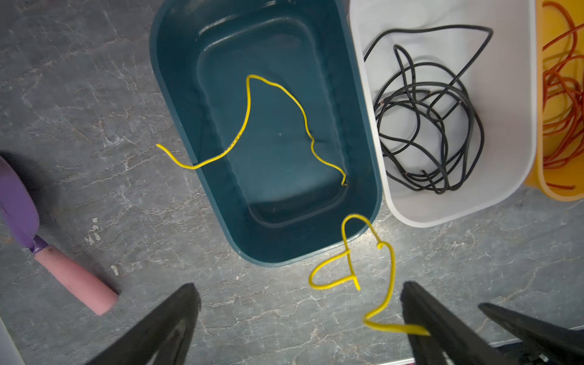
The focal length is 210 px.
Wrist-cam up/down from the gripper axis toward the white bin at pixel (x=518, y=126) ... Up.
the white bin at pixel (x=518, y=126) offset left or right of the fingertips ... 0.233 metres to the right.
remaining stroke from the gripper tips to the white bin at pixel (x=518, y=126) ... 0.149 metres.
